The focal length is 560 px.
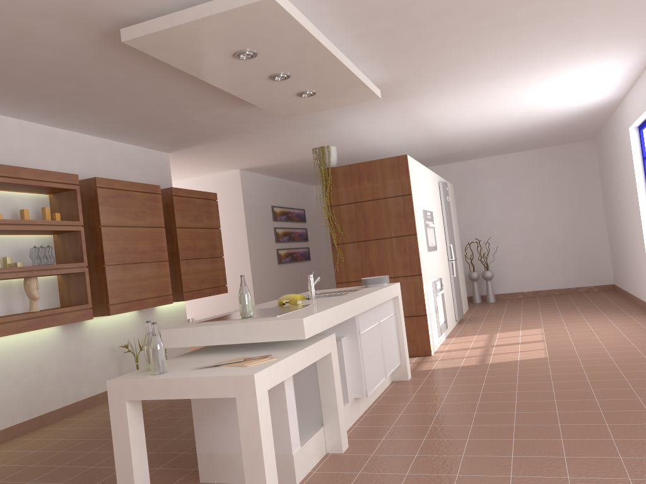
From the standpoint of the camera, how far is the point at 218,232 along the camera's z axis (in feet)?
21.7

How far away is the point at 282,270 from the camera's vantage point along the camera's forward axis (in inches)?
357

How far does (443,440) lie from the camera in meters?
3.07

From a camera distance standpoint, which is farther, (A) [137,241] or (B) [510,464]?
(A) [137,241]

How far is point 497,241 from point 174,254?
6034 mm

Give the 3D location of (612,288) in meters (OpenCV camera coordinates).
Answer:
(4.74, 0.76, 9.14)

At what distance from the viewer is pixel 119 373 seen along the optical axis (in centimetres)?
532

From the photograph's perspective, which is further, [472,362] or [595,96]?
[595,96]

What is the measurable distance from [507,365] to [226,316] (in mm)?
2598

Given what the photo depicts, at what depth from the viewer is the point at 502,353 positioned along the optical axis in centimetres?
518

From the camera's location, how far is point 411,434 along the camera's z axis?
3.24 metres

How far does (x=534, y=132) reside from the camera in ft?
26.1

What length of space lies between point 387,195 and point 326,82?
68.7 inches

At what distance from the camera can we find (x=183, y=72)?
3.96 m

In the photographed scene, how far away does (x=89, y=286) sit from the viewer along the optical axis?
181 inches

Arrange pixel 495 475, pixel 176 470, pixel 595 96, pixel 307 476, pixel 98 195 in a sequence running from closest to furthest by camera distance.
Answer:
pixel 495 475 → pixel 307 476 → pixel 176 470 → pixel 98 195 → pixel 595 96

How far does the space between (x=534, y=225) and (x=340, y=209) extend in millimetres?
5098

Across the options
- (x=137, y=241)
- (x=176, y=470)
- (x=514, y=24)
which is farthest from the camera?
(x=137, y=241)

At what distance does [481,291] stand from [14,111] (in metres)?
7.80

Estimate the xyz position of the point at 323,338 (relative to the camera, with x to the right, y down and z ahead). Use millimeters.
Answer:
(5, 519, 3020)

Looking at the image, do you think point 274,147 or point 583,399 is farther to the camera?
point 274,147

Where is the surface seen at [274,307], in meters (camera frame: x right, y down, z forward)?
(-0.31, 0.42, 3.59)

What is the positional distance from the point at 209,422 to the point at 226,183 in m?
5.68
